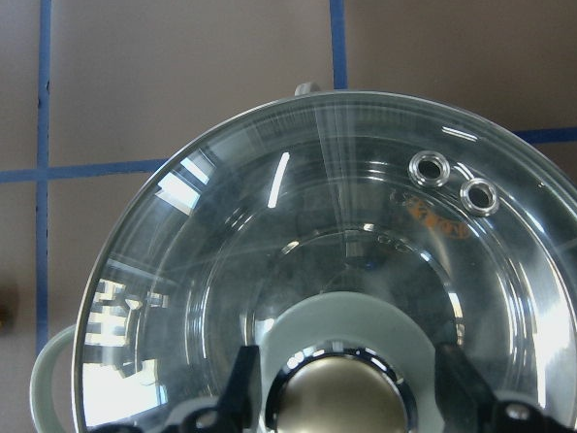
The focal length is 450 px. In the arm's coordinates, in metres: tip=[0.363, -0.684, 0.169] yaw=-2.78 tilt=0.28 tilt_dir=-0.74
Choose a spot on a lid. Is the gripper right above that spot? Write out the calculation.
Lid: pixel (405, 202)
Where the gripper would land: (346, 365)
Offset right in the image ≈ 0.031 m
Offset up in the image ≈ 0.073 m
Image right, in the arm's axes = (cos(yaw), sin(yaw)) = (cos(-2.78), sin(-2.78)) = (-0.935, -0.354)
Image up, in the arm's axes = (-sin(yaw), cos(yaw)) = (0.354, -0.935)
Move = offset right · image right + offset up · image up = 0.031 · (-0.935, -0.354) + 0.073 · (0.354, -0.935) = (-0.003, -0.079) m
New position = tip + move = (0.363, -0.684) + (-0.003, -0.079) = (0.360, -0.763) m
Distance to move = √((-0.003)² + (-0.079)²) = 0.079 m
Lined up (within 0.02 m)? 0.079 ≥ 0.02, so no
